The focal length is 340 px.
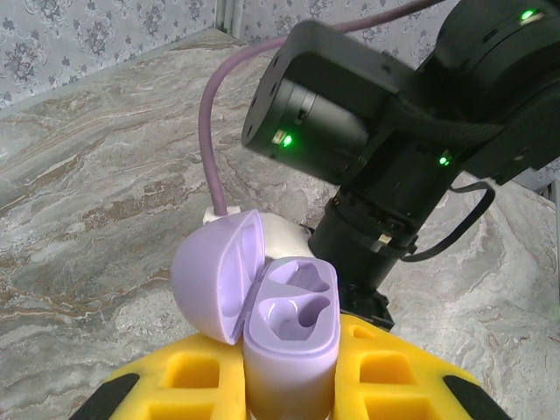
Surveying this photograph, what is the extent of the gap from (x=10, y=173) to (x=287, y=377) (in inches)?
16.98

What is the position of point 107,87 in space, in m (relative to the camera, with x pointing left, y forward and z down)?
(0.259, 0.498, -0.179)

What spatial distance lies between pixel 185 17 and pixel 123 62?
16.9cm

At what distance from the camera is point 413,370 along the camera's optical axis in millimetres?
63

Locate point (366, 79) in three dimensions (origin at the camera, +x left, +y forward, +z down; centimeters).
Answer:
(-3.7, 15.4, -5.9)

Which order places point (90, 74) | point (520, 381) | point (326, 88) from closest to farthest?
1. point (326, 88)
2. point (520, 381)
3. point (90, 74)

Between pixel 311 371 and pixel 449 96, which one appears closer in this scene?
pixel 311 371

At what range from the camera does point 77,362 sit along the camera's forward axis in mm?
271

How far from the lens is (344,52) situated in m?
0.158

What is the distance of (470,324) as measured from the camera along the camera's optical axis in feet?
1.246

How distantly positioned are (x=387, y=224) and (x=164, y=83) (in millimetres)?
468

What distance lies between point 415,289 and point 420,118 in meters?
0.287

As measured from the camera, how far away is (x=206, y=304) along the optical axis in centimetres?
6.5

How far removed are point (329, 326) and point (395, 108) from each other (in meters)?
0.119

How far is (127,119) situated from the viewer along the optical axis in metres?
0.465

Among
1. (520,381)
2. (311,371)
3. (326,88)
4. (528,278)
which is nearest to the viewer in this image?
(311,371)

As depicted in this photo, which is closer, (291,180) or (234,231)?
(234,231)

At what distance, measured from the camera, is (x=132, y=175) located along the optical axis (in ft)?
1.329

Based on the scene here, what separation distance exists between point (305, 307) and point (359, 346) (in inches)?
0.56

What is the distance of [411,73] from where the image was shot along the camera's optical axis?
0.603 feet

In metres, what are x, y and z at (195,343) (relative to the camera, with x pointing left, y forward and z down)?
(0.019, 0.073, 0.028)

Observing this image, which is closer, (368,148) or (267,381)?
(267,381)

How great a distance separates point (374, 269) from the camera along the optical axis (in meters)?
0.212
